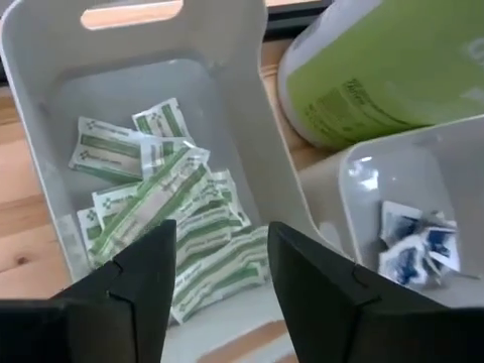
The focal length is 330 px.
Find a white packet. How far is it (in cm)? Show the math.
Position in the image: (159, 121)
Edges: (142, 132), (182, 116)
Size in the image = √((182 - 142)² + (132 - 116)²) = 43 px
Actual size ≈ 3.0 cm
Distance = focal length × actual size / size in the image = 330 × 3.0 / 43 = 23.0 cm
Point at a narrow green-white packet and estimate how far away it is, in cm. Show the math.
Position in the image: (183, 177)
Edges: (97, 258), (207, 161)
Size in the image = √((207 - 97)² + (258 - 161)²) = 147 px
Actual size ≈ 8.9 cm
Distance = focal length × actual size / size in the image = 330 × 8.9 / 147 = 20.0 cm
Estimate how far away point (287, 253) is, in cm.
8.8
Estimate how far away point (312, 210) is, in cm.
20.5
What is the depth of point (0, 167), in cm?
20.2
